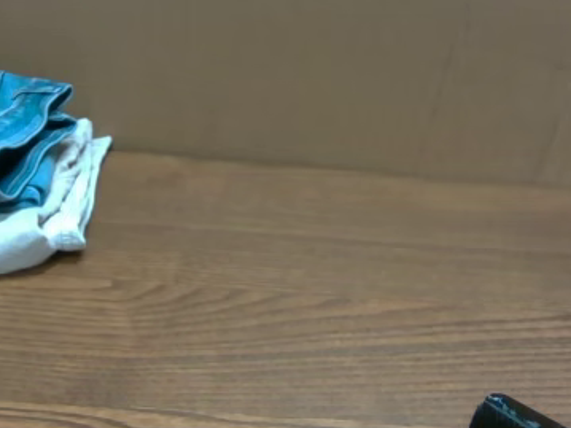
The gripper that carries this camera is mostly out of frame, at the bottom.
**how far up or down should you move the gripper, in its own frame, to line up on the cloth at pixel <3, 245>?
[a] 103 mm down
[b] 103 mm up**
[a] 103 mm down

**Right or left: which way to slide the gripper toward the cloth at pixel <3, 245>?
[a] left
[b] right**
[a] left

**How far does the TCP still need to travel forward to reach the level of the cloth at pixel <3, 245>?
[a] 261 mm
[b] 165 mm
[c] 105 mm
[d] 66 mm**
[a] 261 mm

